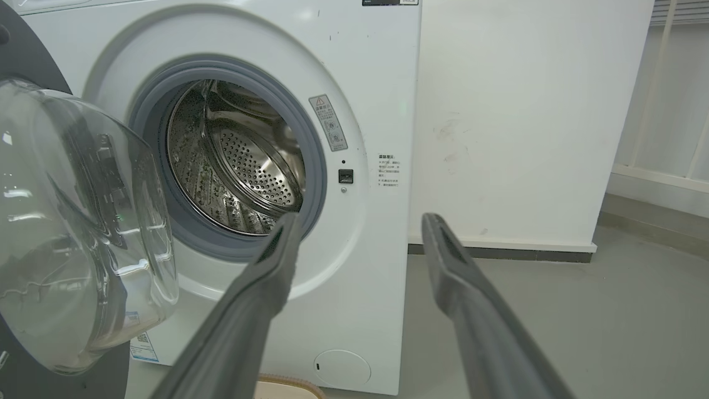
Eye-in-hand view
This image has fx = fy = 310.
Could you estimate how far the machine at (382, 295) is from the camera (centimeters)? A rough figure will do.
about 53 cm
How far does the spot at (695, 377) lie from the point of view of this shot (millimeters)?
about 641 mm
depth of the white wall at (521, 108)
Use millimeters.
about 932 mm
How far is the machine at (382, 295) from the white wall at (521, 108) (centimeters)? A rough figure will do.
about 75 cm
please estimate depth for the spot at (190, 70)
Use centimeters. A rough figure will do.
about 45 cm
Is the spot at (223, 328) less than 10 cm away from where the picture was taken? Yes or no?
yes
